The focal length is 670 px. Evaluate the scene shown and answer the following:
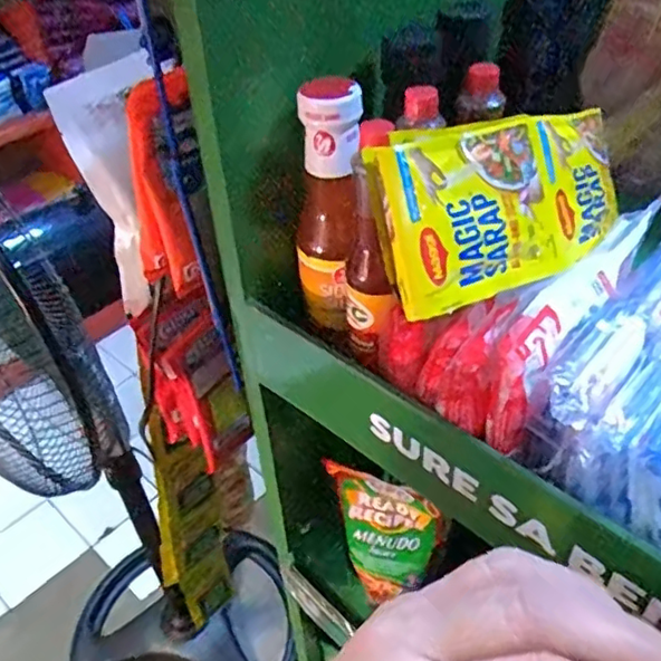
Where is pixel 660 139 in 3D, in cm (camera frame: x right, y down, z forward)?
(25.2, -14.6, 50.9)

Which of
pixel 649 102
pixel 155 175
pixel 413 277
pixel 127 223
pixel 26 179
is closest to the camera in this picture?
pixel 413 277

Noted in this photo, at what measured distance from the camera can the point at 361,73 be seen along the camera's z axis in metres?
0.349

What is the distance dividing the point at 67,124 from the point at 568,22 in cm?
30.8

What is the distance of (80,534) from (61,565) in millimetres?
81

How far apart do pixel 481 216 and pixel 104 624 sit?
4.637ft

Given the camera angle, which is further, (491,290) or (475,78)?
(475,78)

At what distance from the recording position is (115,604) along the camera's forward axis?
1.408m

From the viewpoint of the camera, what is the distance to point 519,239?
0.284 m

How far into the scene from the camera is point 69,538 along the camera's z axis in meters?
1.574

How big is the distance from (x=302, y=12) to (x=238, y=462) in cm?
48.6

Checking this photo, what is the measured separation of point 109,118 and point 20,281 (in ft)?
1.437

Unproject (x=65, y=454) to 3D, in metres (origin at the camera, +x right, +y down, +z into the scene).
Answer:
(-0.286, 0.134, 0.719)

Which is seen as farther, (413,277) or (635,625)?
(413,277)

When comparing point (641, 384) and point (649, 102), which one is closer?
point (641, 384)

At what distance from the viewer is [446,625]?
0.176m

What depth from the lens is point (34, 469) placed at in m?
0.701

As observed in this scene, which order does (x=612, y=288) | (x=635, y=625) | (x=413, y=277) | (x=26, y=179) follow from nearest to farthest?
(x=635, y=625)
(x=413, y=277)
(x=612, y=288)
(x=26, y=179)

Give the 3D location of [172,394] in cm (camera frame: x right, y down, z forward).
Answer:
(-12.2, 5.0, 51.5)

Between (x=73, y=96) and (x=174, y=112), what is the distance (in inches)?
2.11

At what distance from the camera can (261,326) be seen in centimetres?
40.6

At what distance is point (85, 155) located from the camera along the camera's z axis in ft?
1.204

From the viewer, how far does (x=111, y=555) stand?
1.578m
